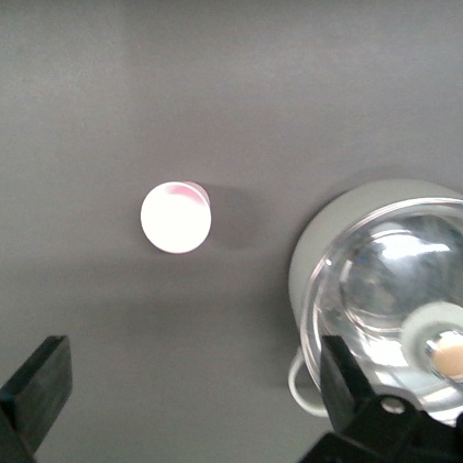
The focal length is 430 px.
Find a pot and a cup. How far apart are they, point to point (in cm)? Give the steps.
Pot: at (322, 254), depth ≈ 40.8 cm
Cup: at (176, 217), depth ≈ 46.3 cm
Offset in the image plane ≈ 14.9 cm
Depth offset = 46.3 - 40.8 = 5.5 cm
Distance = √(offset in the image plane² + depth offset²) = √(14.9² + 5.5²) = 15.9 cm
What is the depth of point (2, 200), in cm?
56.0
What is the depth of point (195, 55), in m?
0.510
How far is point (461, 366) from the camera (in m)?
0.345
